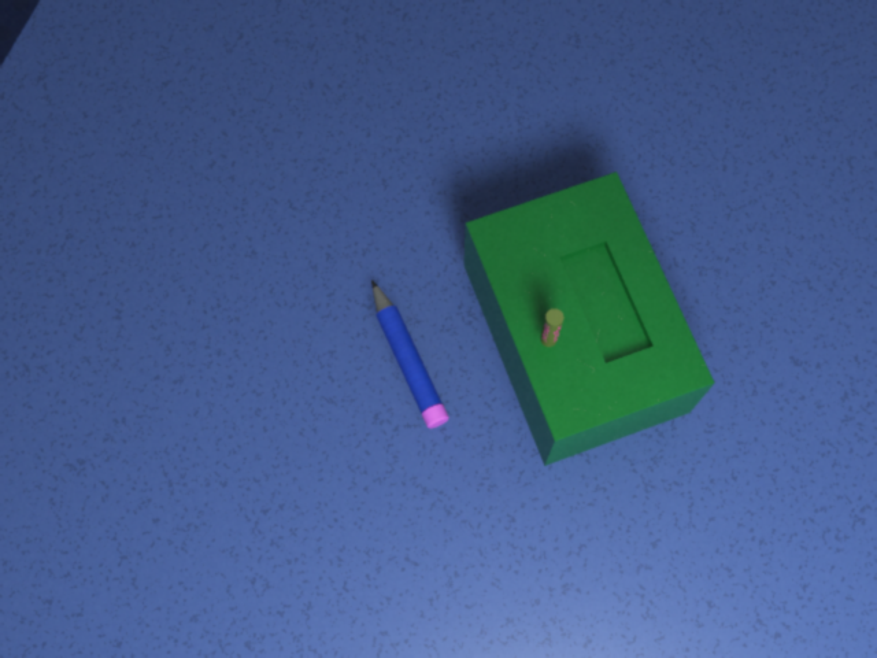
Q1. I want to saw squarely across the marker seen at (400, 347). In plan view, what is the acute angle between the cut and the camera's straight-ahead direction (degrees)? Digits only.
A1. 66

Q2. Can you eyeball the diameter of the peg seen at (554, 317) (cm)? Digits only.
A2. 1.0

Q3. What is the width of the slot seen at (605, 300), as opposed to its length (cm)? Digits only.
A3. 3.0

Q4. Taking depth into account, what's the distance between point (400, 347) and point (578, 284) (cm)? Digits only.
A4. 11.9

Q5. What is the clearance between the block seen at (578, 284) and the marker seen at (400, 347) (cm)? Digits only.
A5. 4.5

